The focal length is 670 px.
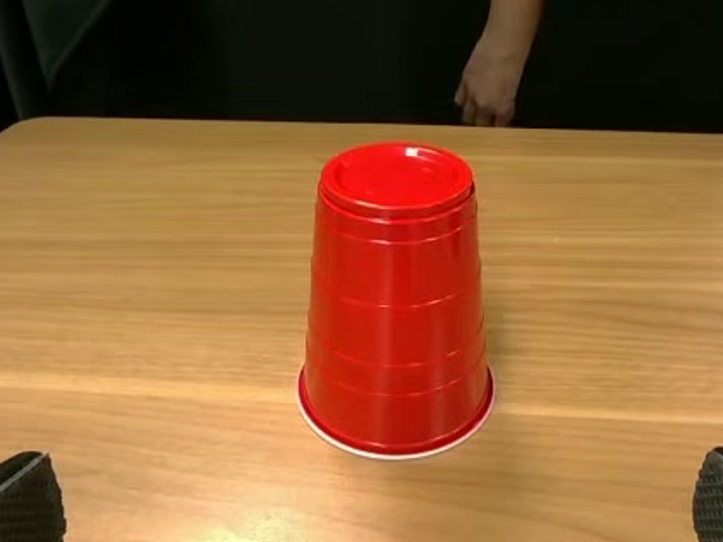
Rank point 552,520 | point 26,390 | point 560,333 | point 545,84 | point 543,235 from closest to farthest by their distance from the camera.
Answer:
point 552,520 → point 26,390 → point 560,333 → point 543,235 → point 545,84

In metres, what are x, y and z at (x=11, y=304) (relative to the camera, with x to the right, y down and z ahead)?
(-0.205, 0.020, 0.394)

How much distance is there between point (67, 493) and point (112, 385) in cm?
6.5

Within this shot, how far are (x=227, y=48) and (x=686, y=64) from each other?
0.446 m

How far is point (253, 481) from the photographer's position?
0.284 meters

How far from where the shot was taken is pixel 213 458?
0.966ft

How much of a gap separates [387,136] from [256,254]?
21.3cm

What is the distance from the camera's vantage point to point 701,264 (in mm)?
413

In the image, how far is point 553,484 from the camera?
0.279 metres

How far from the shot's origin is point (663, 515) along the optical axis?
0.869 ft

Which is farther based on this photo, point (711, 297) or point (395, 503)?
point (711, 297)

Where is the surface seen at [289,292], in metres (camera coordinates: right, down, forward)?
(-0.042, 0.013, 0.399)

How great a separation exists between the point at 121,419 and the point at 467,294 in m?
0.173

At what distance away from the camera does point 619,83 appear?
2.052 ft

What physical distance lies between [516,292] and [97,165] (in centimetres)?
36.0

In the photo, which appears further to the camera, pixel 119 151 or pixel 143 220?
pixel 119 151

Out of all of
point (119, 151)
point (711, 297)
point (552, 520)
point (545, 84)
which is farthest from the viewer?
point (545, 84)

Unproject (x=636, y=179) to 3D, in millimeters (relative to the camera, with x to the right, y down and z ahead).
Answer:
(212, -71, 514)

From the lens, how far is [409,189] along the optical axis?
25.9cm

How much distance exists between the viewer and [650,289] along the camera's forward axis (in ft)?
1.290

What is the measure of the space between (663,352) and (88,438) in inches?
11.24

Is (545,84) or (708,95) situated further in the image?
(545,84)

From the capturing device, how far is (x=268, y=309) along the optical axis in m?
0.385
